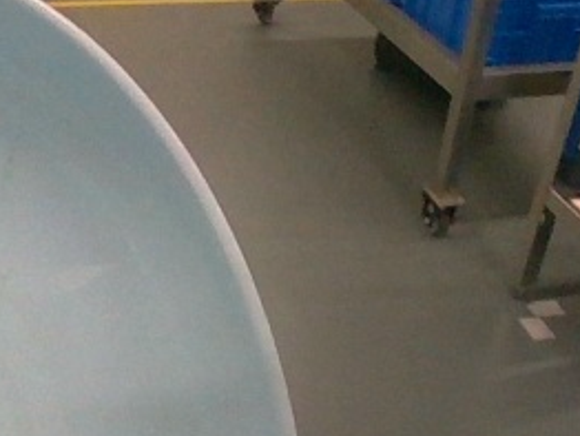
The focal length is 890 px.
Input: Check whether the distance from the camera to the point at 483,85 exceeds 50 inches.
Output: Yes
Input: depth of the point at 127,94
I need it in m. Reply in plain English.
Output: The depth of the point at 127,94 is 0.108 metres.
